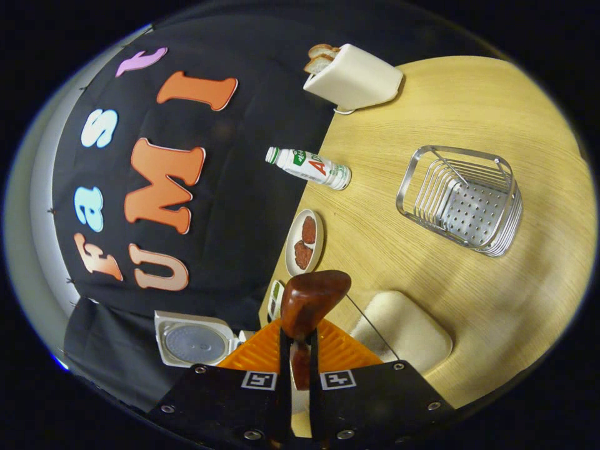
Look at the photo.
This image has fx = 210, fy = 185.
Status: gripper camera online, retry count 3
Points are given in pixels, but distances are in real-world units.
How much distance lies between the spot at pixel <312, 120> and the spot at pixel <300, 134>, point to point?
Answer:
~7.8 centimeters.
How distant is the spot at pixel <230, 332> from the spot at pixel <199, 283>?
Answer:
~41.4 centimeters.
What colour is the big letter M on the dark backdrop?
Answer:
Orange-red
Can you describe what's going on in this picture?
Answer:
A gripper with orange fingers is holding a glossy reddish-brown object by a light wooden table. On the table are a metal wire basket, a bottle, a white container with what looks like bread, and a dish of brown food. Colourful cut-out letters decorate a black cloth beside it.
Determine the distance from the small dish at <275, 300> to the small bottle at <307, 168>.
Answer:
~53.4 centimeters.
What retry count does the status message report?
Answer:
The status message reports a retry count of 3.
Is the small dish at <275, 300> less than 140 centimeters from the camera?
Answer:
Yes.
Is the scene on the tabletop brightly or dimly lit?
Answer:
Brightly
